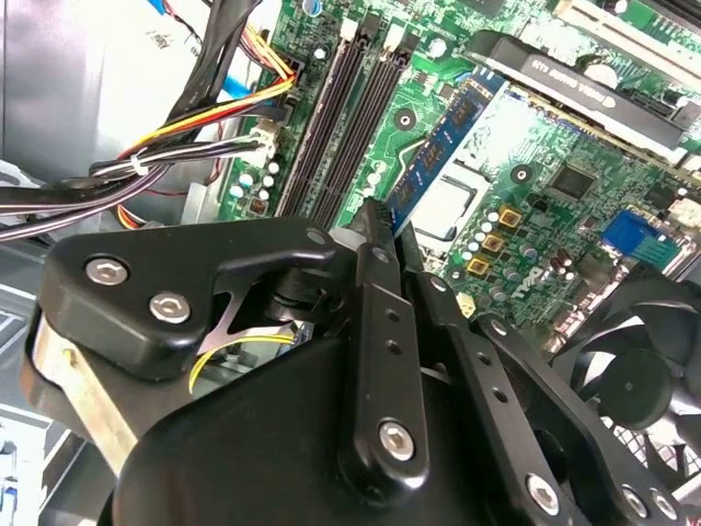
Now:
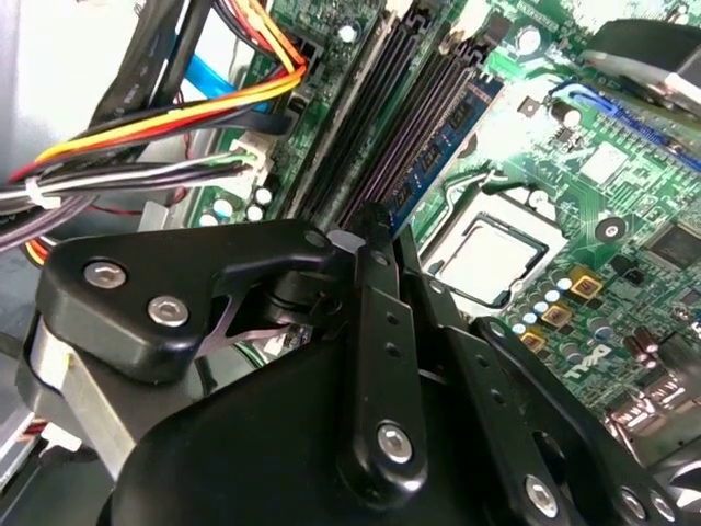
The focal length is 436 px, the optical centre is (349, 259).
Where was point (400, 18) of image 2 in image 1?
[350, 41]
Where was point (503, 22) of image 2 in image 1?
[414, 38]
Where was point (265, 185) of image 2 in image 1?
[274, 159]
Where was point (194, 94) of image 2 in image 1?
[228, 97]
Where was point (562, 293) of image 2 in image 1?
[494, 224]
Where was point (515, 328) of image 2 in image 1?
[464, 256]
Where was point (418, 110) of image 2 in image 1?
[372, 99]
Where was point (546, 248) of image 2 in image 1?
[475, 191]
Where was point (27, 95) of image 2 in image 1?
[107, 115]
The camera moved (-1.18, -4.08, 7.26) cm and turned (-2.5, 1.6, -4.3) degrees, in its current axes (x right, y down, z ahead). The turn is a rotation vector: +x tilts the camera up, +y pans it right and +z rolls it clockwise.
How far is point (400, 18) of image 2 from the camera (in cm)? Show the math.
In image 1: (350, 41)
Lens distortion: small
Corrected for the turn = (350, 41) rotated by (2.5, -1.6, 4.3) degrees = (355, 17)
Shift in x = 355 − 400 = -45 px
Pixels from centre = 355 − 349 = 6 px
Depth = (focal length × move right − pixels from centre × move ahead) / shift = (436 × (-1.18) − 6 × 7.26) / (-45) = (-514.48 − 43.56) / (-45) = -558.04 / (-45) = 12.4 cm
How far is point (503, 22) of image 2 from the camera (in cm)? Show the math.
In image 1: (414, 38)
Lens distortion: small
Corrected for the turn = (414, 38) rotated by (2.5, -1.6, 4.3) degrees = (420, 20)
Shift in x = 420 − 503 = -83 px
Pixels from centre = 420 − 349 = 71 px
Depth = (focal length × move right − pixels from centre × move ahead) / shift = (436 × (-1.18) − 71 × 7.26) / (-83) = (-514.48 − 515.46) / (-83) = -1029.94 / (-83) = 12.4 cm
